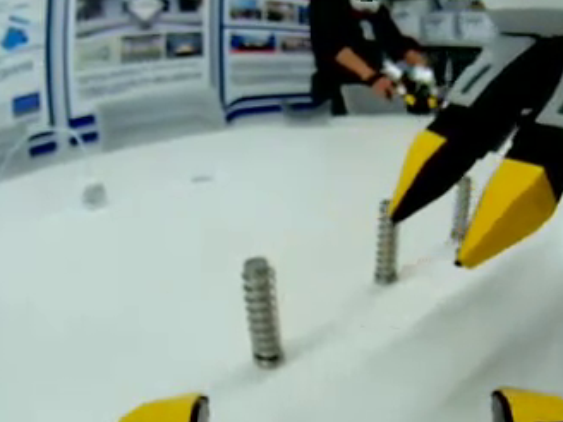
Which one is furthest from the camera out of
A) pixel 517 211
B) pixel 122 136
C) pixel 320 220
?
pixel 122 136

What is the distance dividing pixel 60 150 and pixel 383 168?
76.87 inches

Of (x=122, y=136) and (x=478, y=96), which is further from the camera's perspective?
(x=122, y=136)

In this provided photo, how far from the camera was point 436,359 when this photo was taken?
0.17m

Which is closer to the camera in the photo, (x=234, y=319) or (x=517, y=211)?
(x=517, y=211)

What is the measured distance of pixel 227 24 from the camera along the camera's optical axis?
2.20m

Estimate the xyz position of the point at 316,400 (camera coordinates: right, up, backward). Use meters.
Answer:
(0.014, -0.088, -0.153)

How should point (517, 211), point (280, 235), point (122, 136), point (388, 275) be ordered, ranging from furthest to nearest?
1. point (122, 136)
2. point (280, 235)
3. point (388, 275)
4. point (517, 211)

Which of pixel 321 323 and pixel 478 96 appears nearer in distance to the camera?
pixel 478 96

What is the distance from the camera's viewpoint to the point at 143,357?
0.613ft

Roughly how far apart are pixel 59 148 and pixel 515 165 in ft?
7.29

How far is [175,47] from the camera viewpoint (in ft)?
6.75

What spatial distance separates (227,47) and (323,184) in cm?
209.4

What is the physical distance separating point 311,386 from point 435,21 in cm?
292.3

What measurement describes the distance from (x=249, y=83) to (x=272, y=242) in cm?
229.5

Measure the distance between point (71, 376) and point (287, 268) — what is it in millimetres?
175

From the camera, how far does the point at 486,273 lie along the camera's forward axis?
0.790 ft

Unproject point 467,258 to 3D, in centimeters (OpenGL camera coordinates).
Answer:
(7.1, -1.8, -12.6)

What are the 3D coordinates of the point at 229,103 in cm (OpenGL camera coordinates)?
(-36.9, 72.0, -237.9)

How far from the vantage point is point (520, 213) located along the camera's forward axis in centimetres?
11.8

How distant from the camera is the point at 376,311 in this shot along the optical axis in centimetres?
21.6

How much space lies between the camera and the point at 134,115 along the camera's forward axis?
1.07 m

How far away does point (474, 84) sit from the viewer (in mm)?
165
